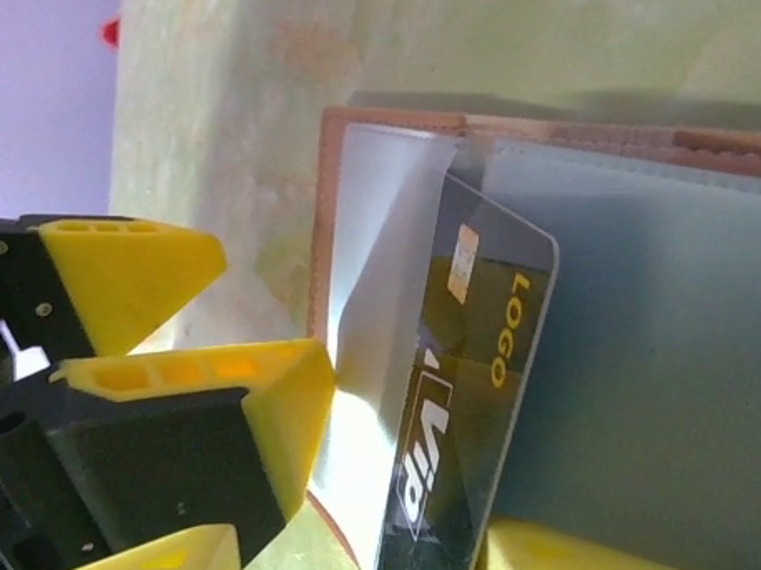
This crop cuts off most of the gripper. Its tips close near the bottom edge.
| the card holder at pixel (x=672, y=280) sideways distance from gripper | right by 4.0 centimetres |
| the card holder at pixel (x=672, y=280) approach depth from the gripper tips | 0.6 centimetres |
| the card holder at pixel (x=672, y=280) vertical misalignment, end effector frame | up by 4.0 centimetres |
